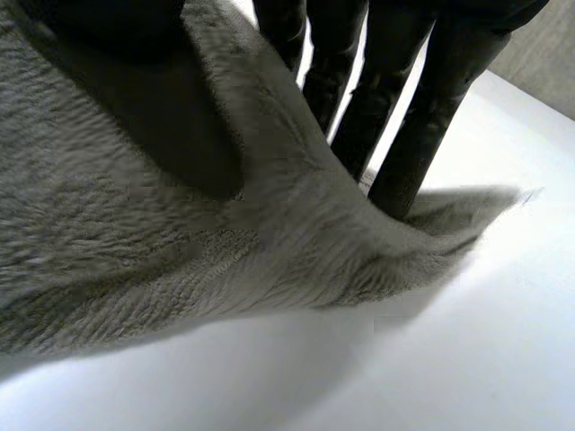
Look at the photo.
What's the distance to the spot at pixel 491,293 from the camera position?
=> roughly 180 mm
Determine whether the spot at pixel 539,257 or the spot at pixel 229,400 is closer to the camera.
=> the spot at pixel 229,400
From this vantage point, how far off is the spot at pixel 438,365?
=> roughly 143 mm
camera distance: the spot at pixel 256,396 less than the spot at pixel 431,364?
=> yes
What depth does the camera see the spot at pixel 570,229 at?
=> roughly 252 mm
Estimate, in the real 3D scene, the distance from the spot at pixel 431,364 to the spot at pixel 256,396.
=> roughly 73 mm
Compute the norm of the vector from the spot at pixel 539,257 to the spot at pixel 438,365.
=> roughly 123 mm
